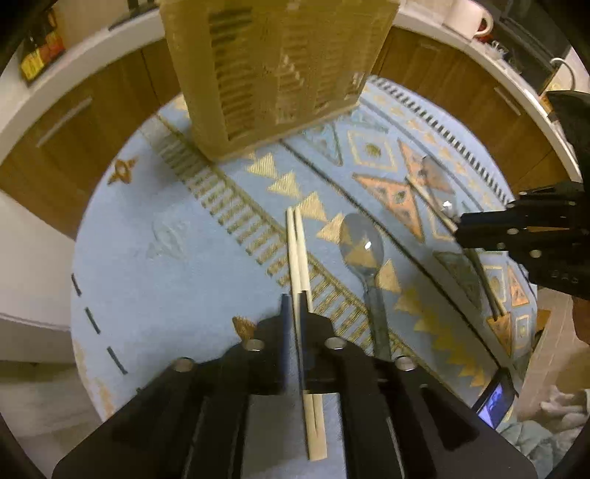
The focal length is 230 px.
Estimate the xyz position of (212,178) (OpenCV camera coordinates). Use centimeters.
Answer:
(-6.9, -5.6, 17.5)

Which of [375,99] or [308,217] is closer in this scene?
[308,217]

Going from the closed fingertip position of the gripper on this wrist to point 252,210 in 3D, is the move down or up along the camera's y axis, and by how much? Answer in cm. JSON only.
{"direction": "up", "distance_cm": 6.1}

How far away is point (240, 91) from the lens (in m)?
0.12

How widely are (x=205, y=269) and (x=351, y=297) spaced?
0.350 ft

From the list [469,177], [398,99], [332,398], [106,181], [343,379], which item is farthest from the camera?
[398,99]

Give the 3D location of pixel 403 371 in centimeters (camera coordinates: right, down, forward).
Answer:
(3.7, 4.3, 6.2)

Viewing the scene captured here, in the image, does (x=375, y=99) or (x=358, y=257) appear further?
(x=375, y=99)

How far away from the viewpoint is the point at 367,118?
0.22 m

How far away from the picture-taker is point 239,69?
0.11 meters

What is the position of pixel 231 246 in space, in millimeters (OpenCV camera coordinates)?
(-46, 1, 160)

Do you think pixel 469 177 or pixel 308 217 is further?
pixel 469 177

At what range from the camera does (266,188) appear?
0.583 ft

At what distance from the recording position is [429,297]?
0.543 ft

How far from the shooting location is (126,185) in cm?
16.5

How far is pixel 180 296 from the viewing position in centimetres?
14.4

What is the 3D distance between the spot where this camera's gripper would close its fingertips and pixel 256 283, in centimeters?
3.7

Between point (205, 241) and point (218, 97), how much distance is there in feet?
0.34

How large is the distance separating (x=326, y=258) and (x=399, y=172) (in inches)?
4.76

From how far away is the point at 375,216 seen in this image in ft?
0.60

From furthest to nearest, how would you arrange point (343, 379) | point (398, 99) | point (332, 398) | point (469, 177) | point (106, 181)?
point (398, 99) → point (469, 177) → point (106, 181) → point (332, 398) → point (343, 379)

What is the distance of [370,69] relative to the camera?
173 millimetres

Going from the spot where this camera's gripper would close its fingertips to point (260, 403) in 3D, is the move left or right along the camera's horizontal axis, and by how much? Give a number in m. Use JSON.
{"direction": "left", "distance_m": 0.024}

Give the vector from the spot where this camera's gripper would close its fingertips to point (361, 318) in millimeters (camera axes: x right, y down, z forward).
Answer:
(49, 19, 24)

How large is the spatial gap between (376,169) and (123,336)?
0.26m

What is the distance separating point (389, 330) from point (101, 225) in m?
0.26

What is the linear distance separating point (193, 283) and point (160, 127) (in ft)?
0.57
